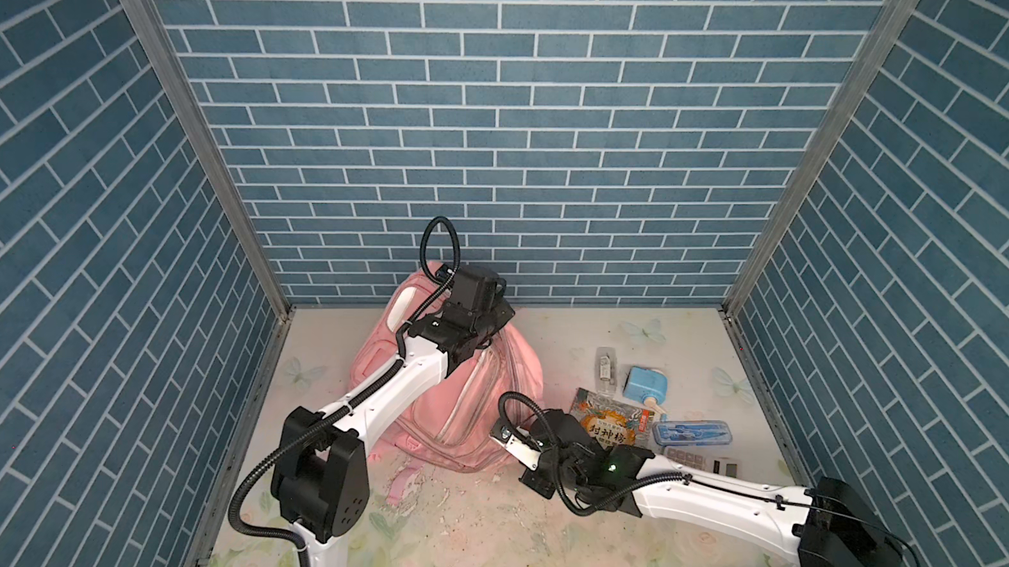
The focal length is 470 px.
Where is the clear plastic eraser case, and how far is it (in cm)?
(607, 357), 111.6 cm
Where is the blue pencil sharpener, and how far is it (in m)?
(642, 383), 1.025 m
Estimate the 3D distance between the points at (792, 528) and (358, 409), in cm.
45.5
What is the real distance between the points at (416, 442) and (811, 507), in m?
0.667
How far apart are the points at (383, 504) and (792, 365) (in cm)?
92.0
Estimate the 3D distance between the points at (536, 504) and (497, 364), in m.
0.284
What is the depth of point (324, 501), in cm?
49.9
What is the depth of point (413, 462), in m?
0.950
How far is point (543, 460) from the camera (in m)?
0.725
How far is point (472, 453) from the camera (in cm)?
89.9
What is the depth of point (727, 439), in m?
0.985
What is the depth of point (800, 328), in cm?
101.2
